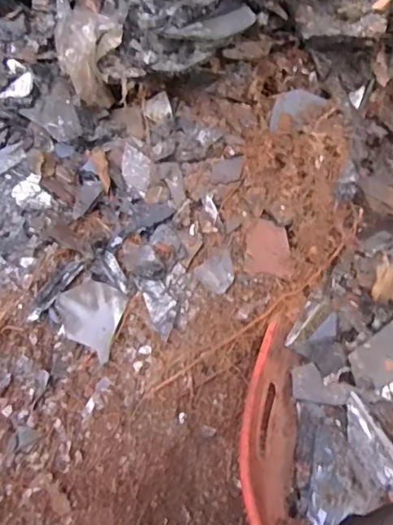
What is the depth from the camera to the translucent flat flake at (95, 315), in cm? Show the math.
Edges: (98, 281), (77, 344)
Physical size across the line of sight ≈ 8.1 cm
Size in pixels = √((98 − 77)² + (344 − 281)²) = 66 px
Focal length ≈ 510 px
Depth = focal length × physical size ÷ size in pixels = 510 × 8.1 ÷ 66 = 62.6 cm
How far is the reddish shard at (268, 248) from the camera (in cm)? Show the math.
Edges: (268, 220), (268, 276)
Physical size across the line of sight ≈ 6.9 cm
Size in pixels = 276 − 220 = 56 px
Depth = focal length × physical size ÷ size in pixels = 510 × 6.9 ÷ 56 = 62.8 cm
